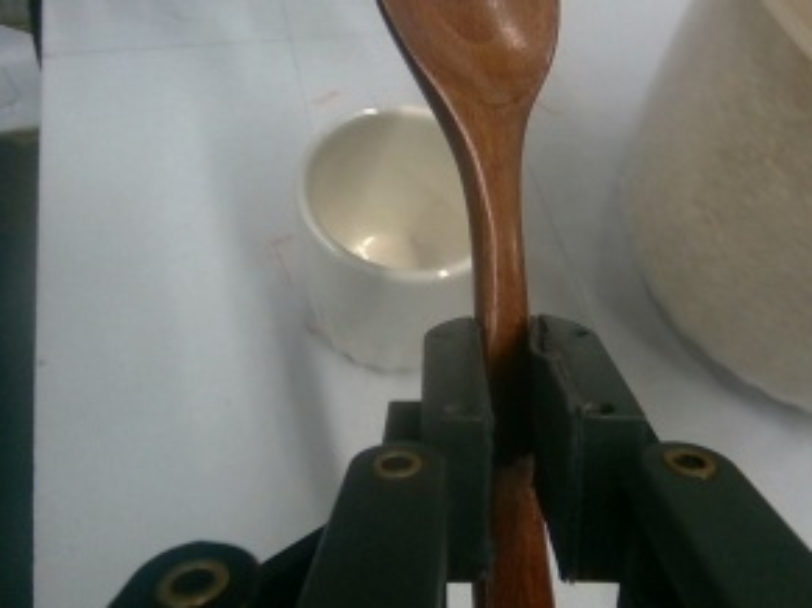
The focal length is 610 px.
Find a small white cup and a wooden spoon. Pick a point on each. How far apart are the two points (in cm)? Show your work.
Small white cup: pixel (383, 216), depth ≈ 22.3 cm
Wooden spoon: pixel (475, 43), depth ≈ 9.5 cm
Difference in the image plane ≈ 2.9 cm
Depth difference = 22.3 - 9.5 = 12.8 cm
Straight-line distance = sqrt(difference in the image plane^2 + depth difference^2) = sqrt(2.9^2 + 12.8^2) = 13.1 cm
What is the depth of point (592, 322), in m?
0.243
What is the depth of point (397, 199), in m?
0.216
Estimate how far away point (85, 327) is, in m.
0.213
